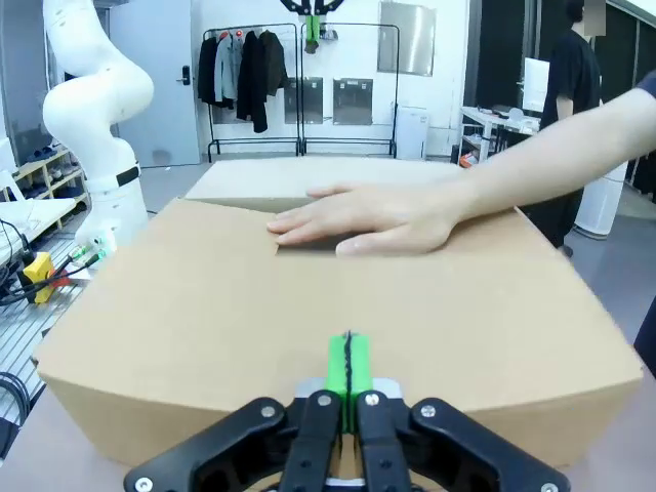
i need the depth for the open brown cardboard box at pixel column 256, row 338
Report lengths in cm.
18.6 cm.
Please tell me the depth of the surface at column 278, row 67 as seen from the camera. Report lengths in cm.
336.3 cm.
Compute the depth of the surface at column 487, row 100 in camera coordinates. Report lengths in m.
3.696 m.
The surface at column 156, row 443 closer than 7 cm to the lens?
No.
